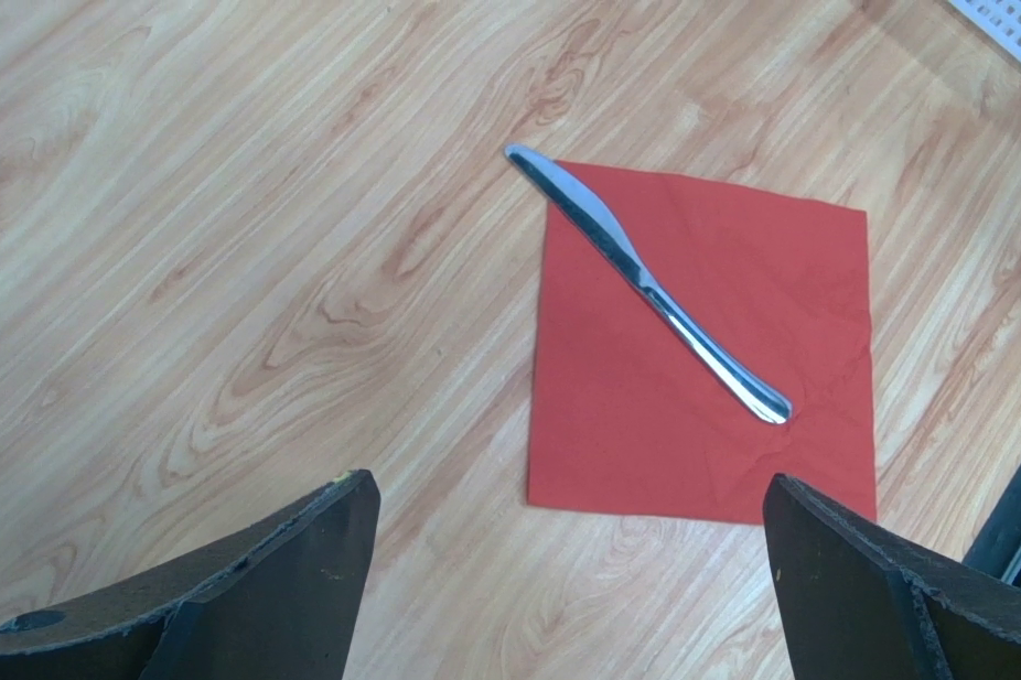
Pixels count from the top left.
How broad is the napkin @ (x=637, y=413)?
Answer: ~20.3 centimeters
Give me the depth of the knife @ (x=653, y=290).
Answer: ~41.4 centimeters
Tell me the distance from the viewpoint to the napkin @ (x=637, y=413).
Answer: ~40.2 centimeters
